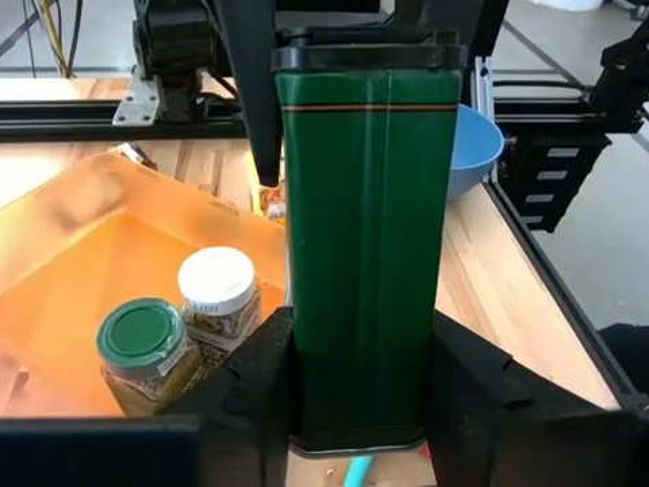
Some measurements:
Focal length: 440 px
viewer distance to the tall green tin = 8 centimeters
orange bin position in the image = (37, 257)
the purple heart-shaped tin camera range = not in frame
